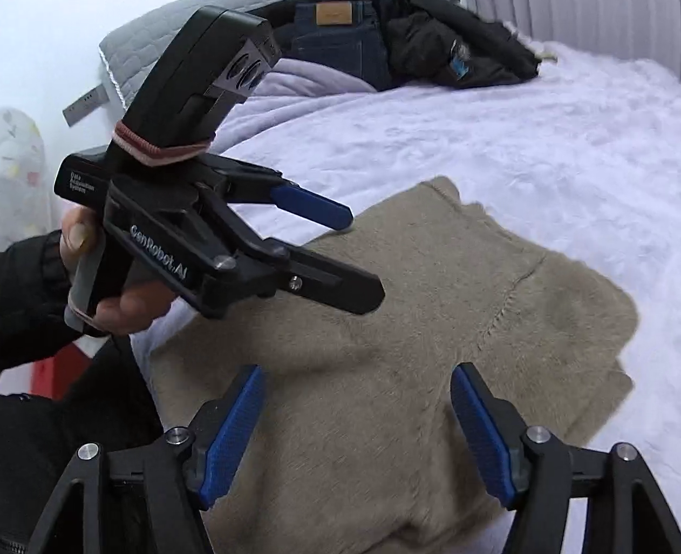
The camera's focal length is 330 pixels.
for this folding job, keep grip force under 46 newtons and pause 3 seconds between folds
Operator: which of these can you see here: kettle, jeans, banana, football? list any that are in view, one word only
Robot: jeans
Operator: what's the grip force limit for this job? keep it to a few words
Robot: under 46 newtons
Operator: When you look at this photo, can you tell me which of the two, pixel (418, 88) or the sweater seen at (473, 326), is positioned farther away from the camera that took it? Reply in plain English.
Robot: That would be pixel (418, 88).
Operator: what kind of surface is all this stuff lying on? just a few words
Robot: a bed with a pale purple cover
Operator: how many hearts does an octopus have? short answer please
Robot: three hearts
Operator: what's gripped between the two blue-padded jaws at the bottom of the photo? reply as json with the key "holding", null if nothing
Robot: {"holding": null}
